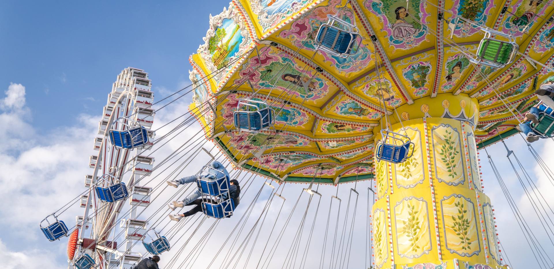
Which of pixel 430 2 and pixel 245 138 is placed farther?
pixel 245 138

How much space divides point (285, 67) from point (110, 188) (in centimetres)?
458

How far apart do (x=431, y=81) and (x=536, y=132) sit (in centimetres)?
289

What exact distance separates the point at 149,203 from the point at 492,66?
35.5 feet

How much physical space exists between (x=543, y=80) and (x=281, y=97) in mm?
5920

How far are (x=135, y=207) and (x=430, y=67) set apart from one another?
9.30m

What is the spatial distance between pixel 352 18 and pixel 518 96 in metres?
5.45

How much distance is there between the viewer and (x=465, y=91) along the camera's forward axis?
38.4 feet

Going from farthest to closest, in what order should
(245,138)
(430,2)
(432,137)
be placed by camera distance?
(245,138)
(432,137)
(430,2)

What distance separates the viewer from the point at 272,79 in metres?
11.3

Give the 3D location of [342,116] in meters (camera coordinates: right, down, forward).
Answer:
(1.59, -0.44, 12.60)

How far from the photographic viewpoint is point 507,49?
742cm

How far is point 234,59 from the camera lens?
10.5 meters

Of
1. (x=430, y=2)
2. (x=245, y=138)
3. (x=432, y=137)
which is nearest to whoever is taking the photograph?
(x=430, y=2)

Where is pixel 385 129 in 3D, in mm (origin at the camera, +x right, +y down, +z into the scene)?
(2577, -124, 12258)

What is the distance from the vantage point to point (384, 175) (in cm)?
1170

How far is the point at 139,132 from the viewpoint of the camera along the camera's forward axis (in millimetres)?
10398

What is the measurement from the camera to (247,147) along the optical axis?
1446cm

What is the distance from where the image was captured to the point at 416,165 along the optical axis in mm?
11062

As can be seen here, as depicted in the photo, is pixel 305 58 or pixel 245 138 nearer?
pixel 305 58

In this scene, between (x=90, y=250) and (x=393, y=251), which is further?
(x=90, y=250)

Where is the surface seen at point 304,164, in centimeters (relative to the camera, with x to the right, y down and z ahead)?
(82, 91, 1545)

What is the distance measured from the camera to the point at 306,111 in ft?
40.5
